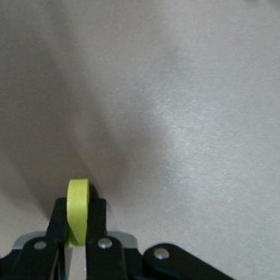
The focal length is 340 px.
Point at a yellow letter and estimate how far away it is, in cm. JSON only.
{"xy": [78, 219], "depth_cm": 14.2}
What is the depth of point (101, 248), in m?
0.115
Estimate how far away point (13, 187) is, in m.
0.158
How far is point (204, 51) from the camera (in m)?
0.150
